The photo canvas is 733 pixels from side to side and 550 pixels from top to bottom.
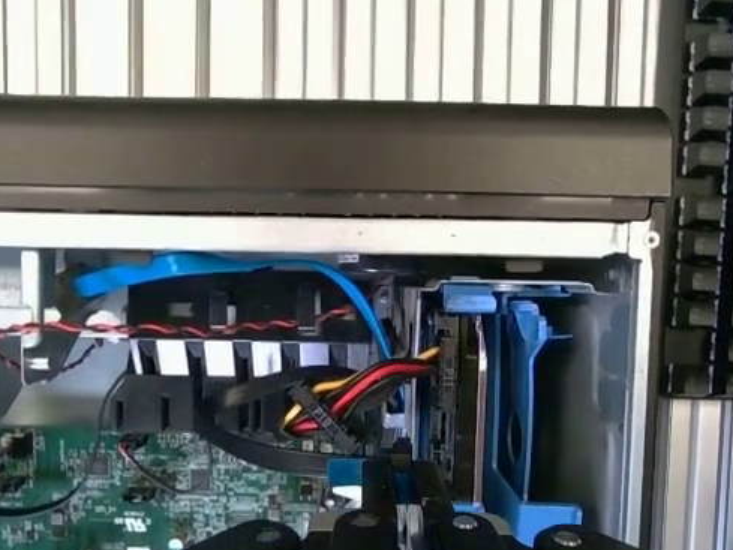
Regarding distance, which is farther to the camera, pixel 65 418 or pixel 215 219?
pixel 65 418

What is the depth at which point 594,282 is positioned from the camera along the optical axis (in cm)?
19.8

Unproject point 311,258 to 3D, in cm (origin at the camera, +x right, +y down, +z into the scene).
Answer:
(-2.1, -0.6, 22.2)

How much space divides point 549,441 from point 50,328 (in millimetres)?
201

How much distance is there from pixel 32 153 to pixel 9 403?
0.519ft

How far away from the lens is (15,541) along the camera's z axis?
12.96 inches

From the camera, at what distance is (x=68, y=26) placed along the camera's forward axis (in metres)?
0.354

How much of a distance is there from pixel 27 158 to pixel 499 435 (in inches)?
8.01

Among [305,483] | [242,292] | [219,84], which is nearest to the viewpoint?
[242,292]

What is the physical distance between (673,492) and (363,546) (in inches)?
13.39

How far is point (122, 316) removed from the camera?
251 mm

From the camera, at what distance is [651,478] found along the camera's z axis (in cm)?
36.2

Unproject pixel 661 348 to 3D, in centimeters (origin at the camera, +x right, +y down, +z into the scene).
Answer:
(17.1, 4.3, 34.0)

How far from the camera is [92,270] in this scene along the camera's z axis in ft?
0.658

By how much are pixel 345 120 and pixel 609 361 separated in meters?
0.126

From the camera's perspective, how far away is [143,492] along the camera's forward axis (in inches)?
12.91

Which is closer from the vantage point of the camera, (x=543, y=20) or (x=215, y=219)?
(x=215, y=219)

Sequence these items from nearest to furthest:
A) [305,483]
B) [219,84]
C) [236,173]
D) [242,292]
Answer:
1. [236,173]
2. [242,292]
3. [305,483]
4. [219,84]

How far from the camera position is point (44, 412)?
13.39 inches

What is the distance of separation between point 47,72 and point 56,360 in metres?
0.230

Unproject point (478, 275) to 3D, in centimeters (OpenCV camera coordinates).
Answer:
(3.9, 0.0, 20.4)

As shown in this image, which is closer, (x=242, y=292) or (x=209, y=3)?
(x=242, y=292)

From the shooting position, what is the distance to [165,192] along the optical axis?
18.1 centimetres
